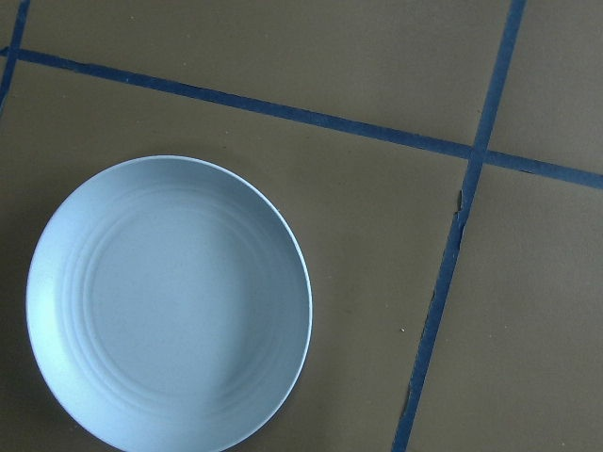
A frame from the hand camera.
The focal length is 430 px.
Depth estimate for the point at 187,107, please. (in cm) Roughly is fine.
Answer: 35 cm.
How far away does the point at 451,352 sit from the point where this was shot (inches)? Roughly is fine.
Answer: 13 in.
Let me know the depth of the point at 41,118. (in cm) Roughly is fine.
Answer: 37 cm.
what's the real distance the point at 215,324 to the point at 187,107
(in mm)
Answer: 176 mm.
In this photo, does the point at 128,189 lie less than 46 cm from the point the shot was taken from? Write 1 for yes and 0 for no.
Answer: 1
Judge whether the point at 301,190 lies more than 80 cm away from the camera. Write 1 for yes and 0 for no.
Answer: 0
